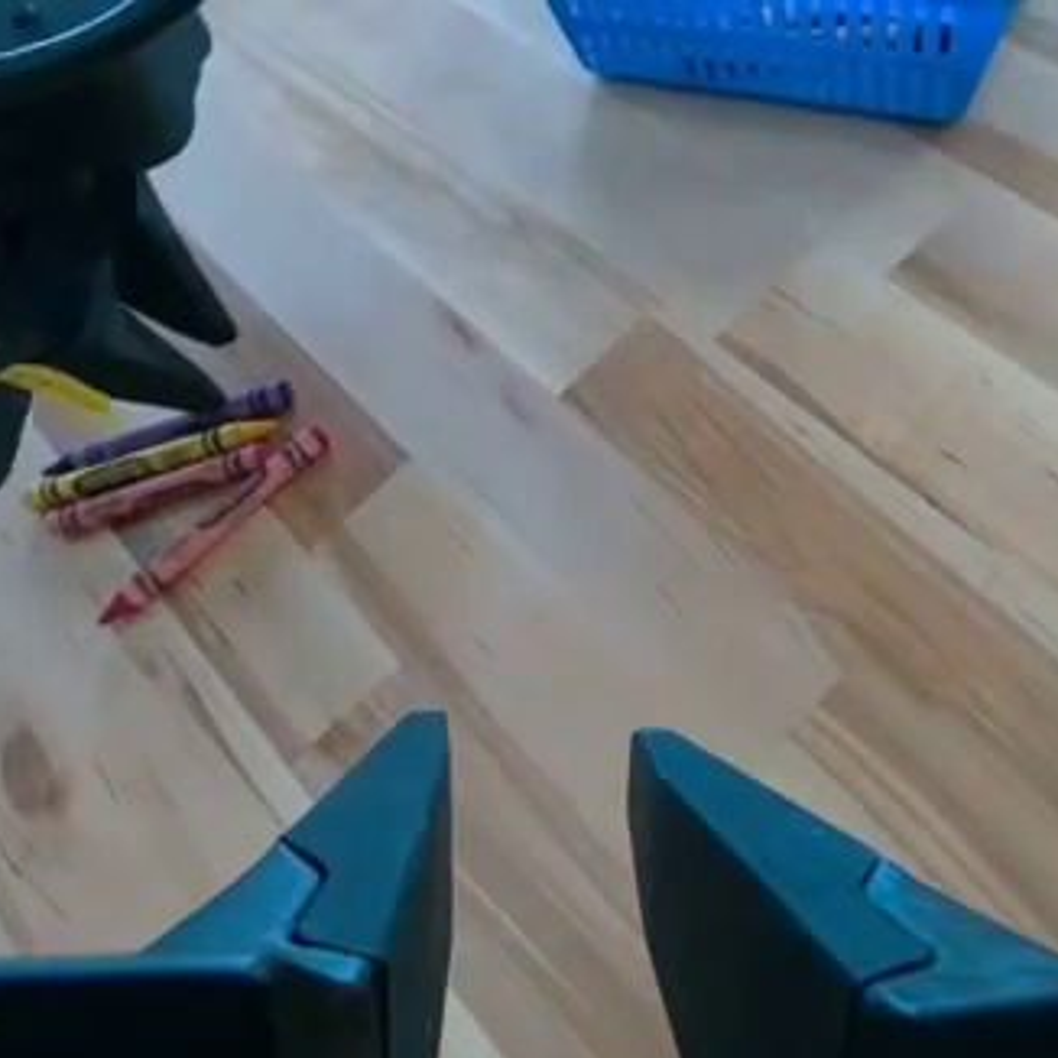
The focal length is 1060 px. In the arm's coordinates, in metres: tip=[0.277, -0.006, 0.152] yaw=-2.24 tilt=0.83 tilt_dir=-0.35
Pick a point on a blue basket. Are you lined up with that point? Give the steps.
Blue basket: pixel (884, 60)
Where the gripper would land if it went straight down: (729, 926)
Gap right in the picture ≈ 0.068 m
Gap up in the picture ≈ 0.231 m
Picture right, in the arm's axes = (cos(yaw), sin(yaw)) = (cos(-2.24), sin(-2.24)) = (-0.620, -0.784)
Picture up, in the arm's axes = (-sin(yaw), cos(yaw)) = (0.784, -0.620)
Move = gap right * picture right + gap up * picture up = 0.068 * (-0.620, -0.784) + 0.231 * (0.784, -0.620) = (0.139, -0.197) m
Goal = tip + move = (0.277, -0.006) + (0.139, -0.197) = (0.416, -0.203) m
Distance to move = sqrt(0.139^2 + (-0.197)^2) = 0.241 m
Lined up (within 0.02 m)? 0.241 >= 0.02, so no
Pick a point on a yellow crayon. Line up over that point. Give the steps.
Yellow crayon: pixel (170, 455)
Where the gripper would land if it went straight down: (729, 926)
Gap right in the picture ≈ -0.165 m
Gap up in the picture ≈ 0.151 m
Picture right, in the arm's axes = (cos(yaw), sin(yaw)) = (cos(-2.24), sin(-2.24)) = (-0.620, -0.784)
Picture up, in the arm's axes = (-sin(yaw), cos(yaw)) = (0.784, -0.620)
Move = gap right * picture right + gap up * picture up = -0.165 * (-0.620, -0.784) + 0.151 * (0.784, -0.620) = (0.221, 0.036) m
Goal = tip + move = (0.277, -0.006) + (0.221, 0.036) = (0.498, 0.030) m
Distance to move = sqrt(0.221^2 + 0.036^2) = 0.224 m
Lined up already (within 0.02 m)? 0.224 >= 0.02, so no
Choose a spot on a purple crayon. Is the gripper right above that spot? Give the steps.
Purple crayon: pixel (264, 404)
Where the gripper would land if it went straight down: (729, 926)
Gap right in the picture ≈ -0.132 m
Gap up in the picture ≈ 0.166 m
Picture right, in the arm's axes = (cos(yaw), sin(yaw)) = (cos(-2.24), sin(-2.24)) = (-0.620, -0.784)
Picture up, in the arm's axes = (-sin(yaw), cos(yaw)) = (0.784, -0.620)
Move = gap right * picture right + gap up * picture up = -0.132 * (-0.620, -0.784) + 0.166 * (0.784, -0.620) = (0.212, 0.001) m
Goal = tip + move = (0.277, -0.006) + (0.212, 0.001) = (0.489, -0.005) m
Distance to move = sqrt(0.212^2 + 0.001^2) = 0.212 m
Lined up (within 0.02 m)? 0.212 >= 0.02, so no
